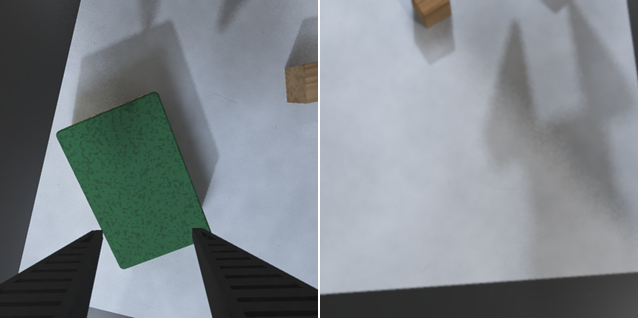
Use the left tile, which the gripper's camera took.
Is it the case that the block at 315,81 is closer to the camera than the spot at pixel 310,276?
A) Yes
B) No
A)
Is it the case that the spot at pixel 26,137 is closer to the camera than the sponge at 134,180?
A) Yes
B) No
B)
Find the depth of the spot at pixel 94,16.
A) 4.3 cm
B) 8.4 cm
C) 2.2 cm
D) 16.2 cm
D)
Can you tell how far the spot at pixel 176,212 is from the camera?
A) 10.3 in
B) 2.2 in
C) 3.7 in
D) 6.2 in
D)
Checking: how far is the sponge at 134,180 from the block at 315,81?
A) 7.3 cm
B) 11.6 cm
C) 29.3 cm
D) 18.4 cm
B)
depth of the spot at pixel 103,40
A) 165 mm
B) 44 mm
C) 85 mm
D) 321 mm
A)
